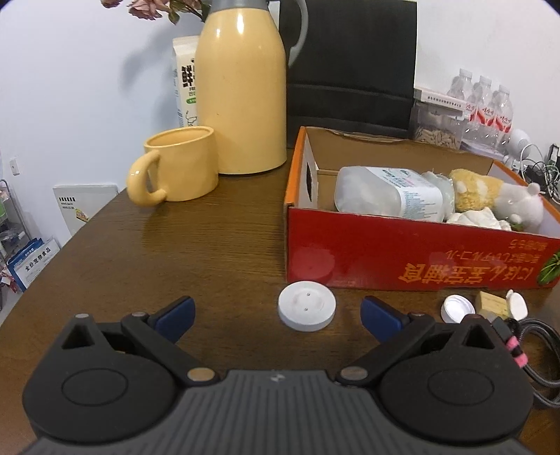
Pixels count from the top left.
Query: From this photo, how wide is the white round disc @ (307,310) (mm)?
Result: 40 mm
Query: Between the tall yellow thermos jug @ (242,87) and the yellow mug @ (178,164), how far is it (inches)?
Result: 5.2 in
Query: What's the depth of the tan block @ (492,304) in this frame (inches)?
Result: 6.2 in
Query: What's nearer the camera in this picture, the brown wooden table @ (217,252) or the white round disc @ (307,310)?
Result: the white round disc
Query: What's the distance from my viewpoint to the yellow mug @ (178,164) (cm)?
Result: 28.7 cm
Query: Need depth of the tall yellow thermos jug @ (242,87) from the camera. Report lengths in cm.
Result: 30.6 cm
